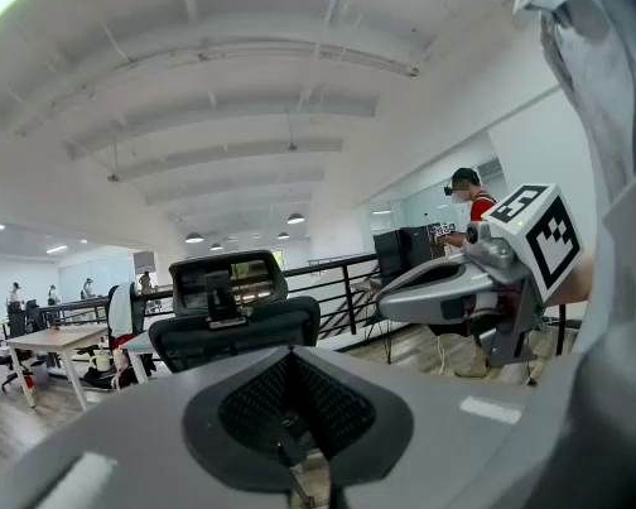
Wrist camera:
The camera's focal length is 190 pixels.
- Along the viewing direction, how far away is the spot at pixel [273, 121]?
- The depth is 2.86 metres.
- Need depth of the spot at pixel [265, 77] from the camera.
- I'd say 1.97 metres.
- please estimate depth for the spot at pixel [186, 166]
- Looks like 3.17 metres.
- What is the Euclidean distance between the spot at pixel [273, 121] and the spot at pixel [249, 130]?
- roughly 0.47 metres
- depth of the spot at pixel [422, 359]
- Around 1.57 metres.
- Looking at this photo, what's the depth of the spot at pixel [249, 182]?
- Looks like 4.37 metres.
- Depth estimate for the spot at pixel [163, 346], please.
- It's roughly 0.40 metres from the lens.
